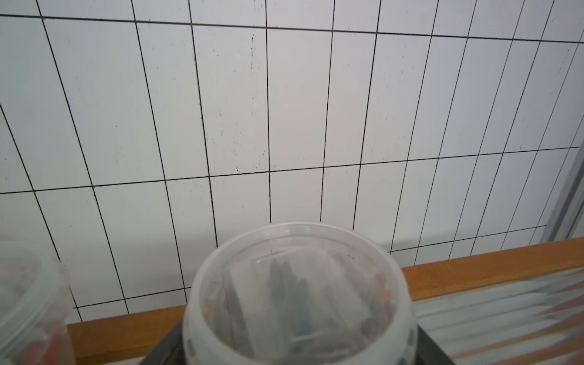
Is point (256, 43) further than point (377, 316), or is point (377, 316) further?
point (256, 43)

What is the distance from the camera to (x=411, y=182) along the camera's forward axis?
1.274 feet

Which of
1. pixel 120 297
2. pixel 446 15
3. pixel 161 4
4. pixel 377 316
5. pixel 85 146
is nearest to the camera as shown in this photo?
pixel 377 316

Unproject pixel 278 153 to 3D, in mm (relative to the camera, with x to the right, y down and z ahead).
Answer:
(-17, -35, 320)

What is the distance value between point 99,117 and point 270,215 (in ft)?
0.741

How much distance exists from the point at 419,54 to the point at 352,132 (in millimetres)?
121

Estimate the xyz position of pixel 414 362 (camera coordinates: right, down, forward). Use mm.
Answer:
(35, 48, 72)

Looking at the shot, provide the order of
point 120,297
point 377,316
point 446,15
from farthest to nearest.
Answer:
point 120,297
point 446,15
point 377,316

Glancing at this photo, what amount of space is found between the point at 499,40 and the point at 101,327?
50.9 cm

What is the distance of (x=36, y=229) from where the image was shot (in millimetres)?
286

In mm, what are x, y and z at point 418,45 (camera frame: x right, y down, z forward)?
(158, -160, 310)

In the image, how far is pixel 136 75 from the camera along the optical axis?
10.10 inches

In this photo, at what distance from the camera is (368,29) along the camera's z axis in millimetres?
291

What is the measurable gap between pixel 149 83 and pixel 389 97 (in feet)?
0.941

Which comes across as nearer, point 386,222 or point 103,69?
point 103,69

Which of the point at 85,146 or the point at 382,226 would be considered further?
the point at 382,226

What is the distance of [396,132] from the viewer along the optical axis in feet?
1.135

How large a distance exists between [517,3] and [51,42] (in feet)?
1.793

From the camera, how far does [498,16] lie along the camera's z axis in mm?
329

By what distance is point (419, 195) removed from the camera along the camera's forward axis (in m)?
0.405

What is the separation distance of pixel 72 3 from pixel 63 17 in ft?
0.051

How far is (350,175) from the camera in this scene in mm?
357

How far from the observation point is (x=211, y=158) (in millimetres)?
304
